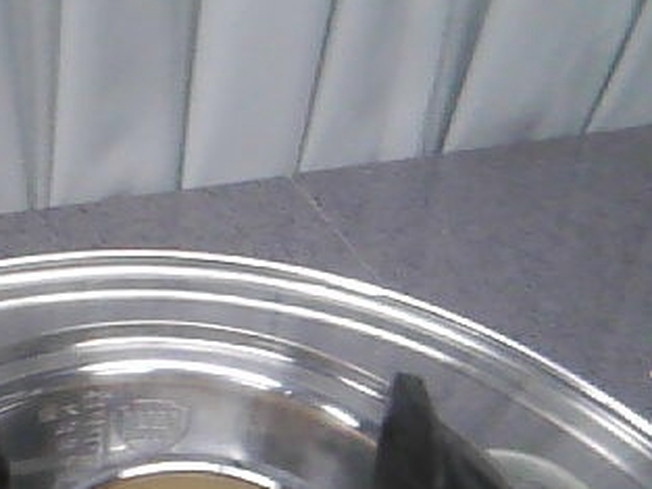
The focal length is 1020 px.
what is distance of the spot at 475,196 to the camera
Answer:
767 millimetres
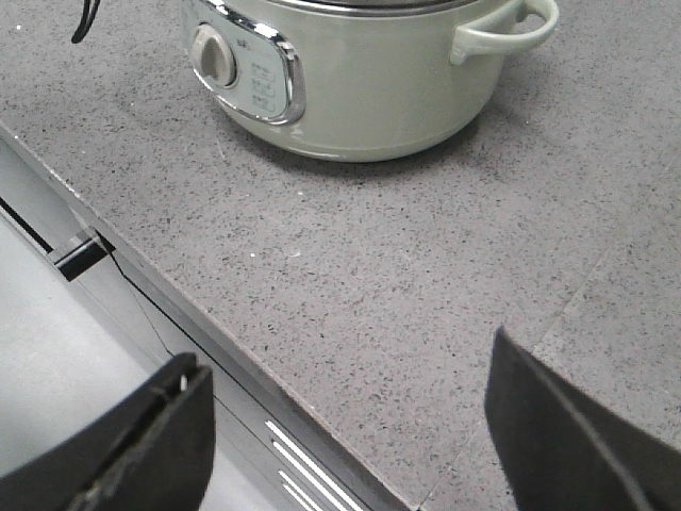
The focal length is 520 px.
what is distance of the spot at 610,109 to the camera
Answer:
459 millimetres
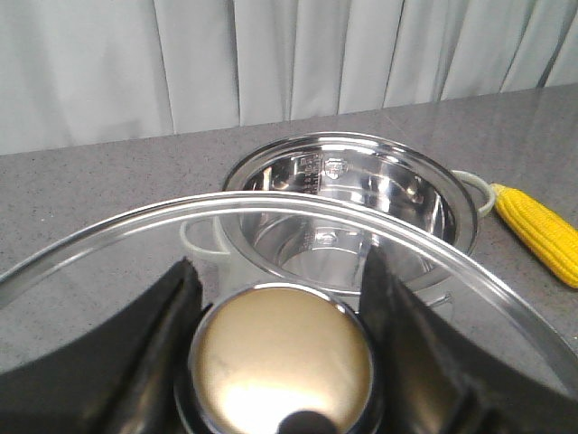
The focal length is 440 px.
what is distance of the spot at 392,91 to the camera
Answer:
848 millimetres
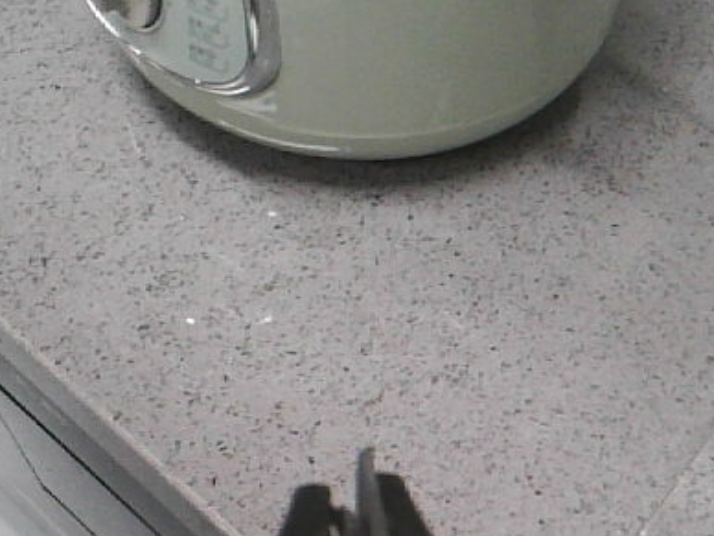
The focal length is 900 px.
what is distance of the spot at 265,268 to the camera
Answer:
373 millimetres
